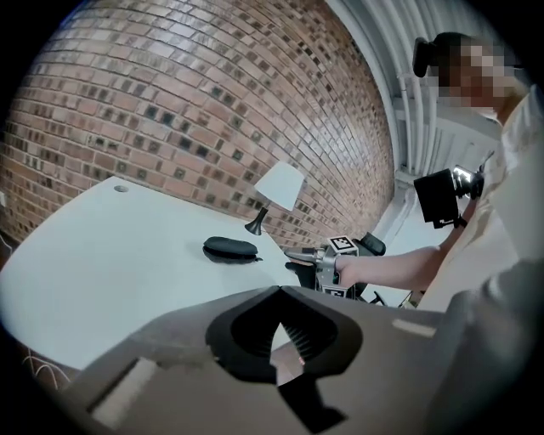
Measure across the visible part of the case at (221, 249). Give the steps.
Physical size ≈ 16.5 cm
Opposite edges: (202, 247), (256, 253)
Size in the image = √((256 − 202)² + (253 − 247)²) = 54 px
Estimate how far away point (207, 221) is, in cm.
49.4
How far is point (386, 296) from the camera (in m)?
1.559
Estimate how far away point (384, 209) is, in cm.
223.0
